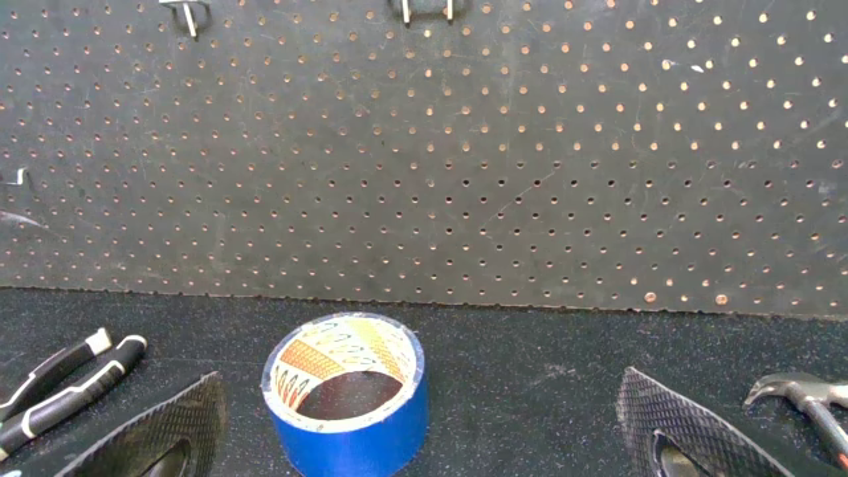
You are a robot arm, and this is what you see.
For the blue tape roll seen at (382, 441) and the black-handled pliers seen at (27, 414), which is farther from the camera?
the black-handled pliers
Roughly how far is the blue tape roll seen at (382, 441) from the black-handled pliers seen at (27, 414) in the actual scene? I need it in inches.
9.3 in
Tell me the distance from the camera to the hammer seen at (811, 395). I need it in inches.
10.0 in
